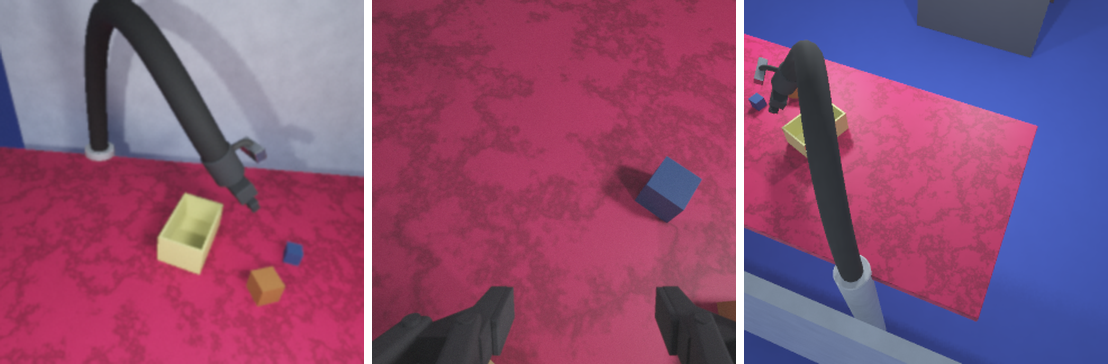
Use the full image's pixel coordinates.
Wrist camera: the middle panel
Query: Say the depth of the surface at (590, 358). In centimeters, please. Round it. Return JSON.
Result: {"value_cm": 19}
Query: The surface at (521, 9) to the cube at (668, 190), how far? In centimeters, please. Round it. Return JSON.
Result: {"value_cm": 27}
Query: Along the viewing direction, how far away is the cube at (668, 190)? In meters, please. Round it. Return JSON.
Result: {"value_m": 0.21}
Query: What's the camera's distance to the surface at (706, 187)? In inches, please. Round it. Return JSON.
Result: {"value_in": 10}
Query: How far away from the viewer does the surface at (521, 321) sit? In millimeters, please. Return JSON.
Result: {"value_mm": 202}
